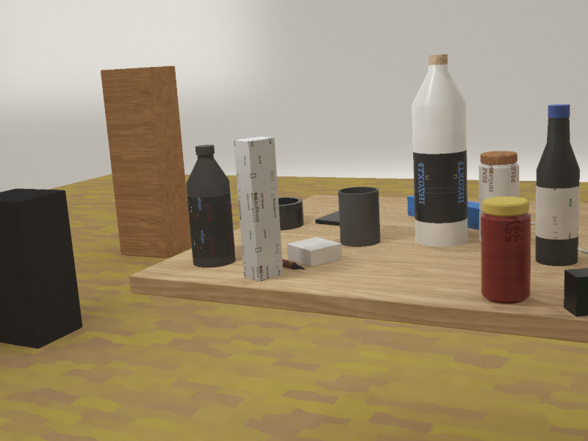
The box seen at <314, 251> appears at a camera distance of one hundred fifteen centimetres.
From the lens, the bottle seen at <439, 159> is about one hundred twenty centimetres away.
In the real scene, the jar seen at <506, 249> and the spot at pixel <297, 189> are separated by four hundred ninety-nine centimetres, point to point.
